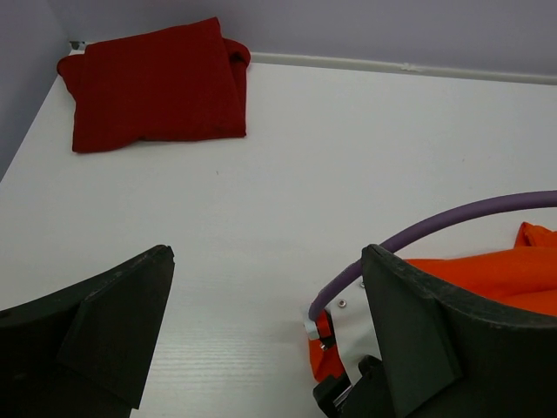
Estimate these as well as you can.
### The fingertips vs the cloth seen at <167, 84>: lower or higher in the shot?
lower

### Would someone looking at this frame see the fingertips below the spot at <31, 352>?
no

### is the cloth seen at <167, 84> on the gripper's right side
no

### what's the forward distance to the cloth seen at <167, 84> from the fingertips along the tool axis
38.2 centimetres

